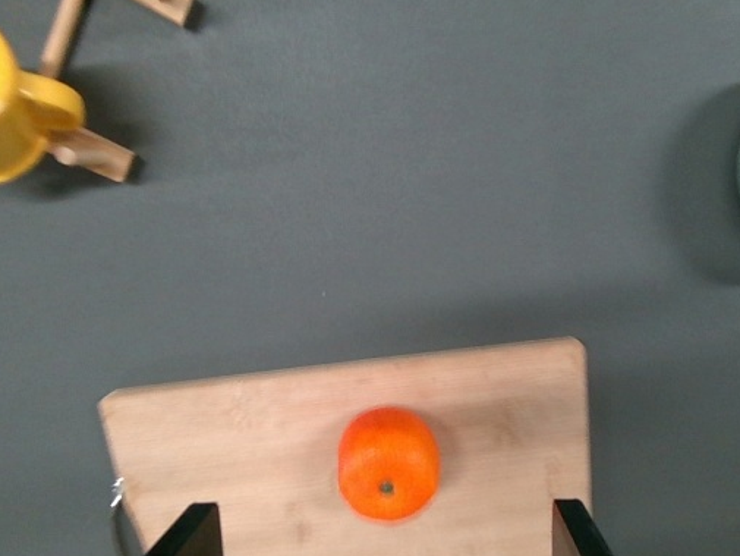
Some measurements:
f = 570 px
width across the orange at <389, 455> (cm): 6.3
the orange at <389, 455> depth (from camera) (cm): 34.8
